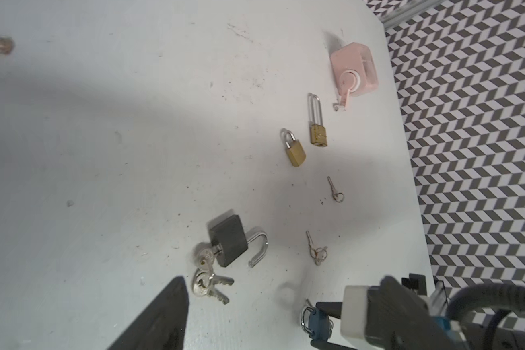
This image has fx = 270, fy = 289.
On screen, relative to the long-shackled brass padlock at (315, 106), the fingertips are lower.
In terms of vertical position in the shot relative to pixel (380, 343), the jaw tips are further up.
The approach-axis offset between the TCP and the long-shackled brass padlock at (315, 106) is 32.8 centimeters.
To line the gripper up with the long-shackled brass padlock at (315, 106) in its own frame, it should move 5.9 centimeters right and 5.8 centimeters down.
